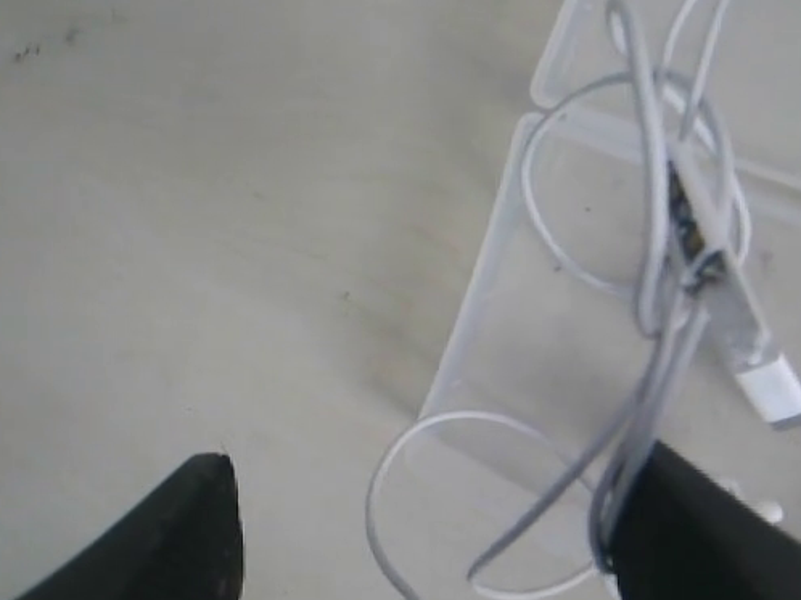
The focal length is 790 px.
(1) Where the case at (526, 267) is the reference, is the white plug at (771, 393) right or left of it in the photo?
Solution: right
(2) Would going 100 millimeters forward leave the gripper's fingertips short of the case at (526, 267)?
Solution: no
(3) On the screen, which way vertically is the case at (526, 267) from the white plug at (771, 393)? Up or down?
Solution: up
